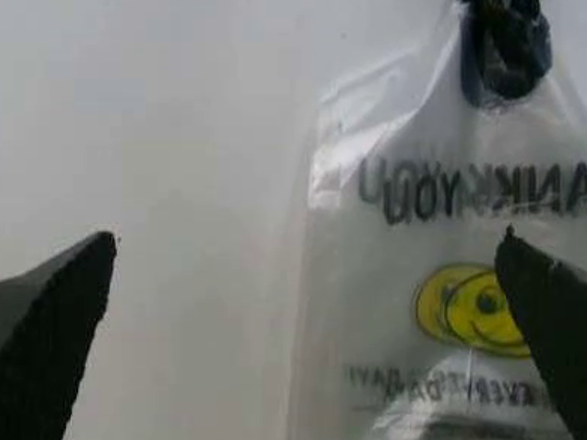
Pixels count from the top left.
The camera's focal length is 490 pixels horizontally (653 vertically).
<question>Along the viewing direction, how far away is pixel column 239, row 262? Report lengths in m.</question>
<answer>The camera is 0.459 m from pixel column 239, row 262.</answer>
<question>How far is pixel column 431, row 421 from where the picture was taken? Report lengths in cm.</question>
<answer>I'd say 44.9 cm.</answer>
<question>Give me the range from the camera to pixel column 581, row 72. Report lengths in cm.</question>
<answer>Close to 47.7 cm.</answer>
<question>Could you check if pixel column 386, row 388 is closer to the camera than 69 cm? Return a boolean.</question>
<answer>true</answer>
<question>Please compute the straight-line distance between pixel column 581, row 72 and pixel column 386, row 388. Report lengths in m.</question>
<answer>Approximately 0.289 m.</answer>
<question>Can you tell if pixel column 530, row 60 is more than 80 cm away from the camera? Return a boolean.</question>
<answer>false</answer>
